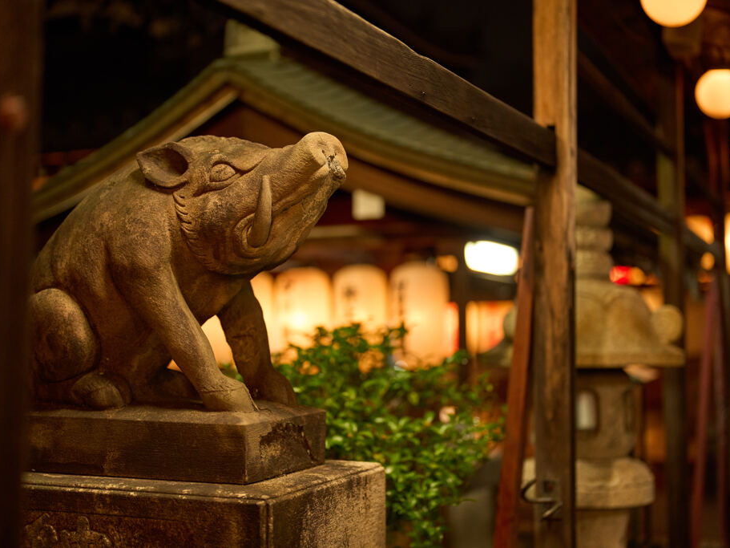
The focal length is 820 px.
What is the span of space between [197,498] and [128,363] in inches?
24.9

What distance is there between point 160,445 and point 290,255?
2.41ft

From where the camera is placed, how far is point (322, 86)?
22.5 feet

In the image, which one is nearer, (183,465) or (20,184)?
(20,184)

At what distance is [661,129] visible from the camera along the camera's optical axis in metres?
6.82

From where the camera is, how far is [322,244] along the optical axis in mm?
8964

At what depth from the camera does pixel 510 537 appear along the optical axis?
3.82 m

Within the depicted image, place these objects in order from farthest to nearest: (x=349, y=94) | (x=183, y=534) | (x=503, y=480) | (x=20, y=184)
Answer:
(x=349, y=94), (x=503, y=480), (x=183, y=534), (x=20, y=184)

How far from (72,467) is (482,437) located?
2550mm

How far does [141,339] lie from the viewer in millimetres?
2770

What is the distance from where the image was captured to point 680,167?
6.65 m

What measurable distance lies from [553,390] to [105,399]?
6.91ft

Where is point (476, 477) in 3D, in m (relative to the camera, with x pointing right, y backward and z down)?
(0.79, -5.78, 1.44)

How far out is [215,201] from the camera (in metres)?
2.58

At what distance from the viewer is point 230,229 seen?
2.57 m

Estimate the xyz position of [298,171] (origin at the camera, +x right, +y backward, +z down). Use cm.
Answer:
(-21, -252, -32)

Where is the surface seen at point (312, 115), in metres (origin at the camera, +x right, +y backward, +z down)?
(-0.37, -5.82, -1.13)

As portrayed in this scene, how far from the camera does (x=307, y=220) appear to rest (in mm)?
2653

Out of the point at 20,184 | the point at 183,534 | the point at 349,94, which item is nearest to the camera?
the point at 20,184

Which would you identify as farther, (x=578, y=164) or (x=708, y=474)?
(x=708, y=474)

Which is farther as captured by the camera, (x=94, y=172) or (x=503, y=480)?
(x=94, y=172)

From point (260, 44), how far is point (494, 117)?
161 inches

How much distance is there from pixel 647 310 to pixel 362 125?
2436 millimetres
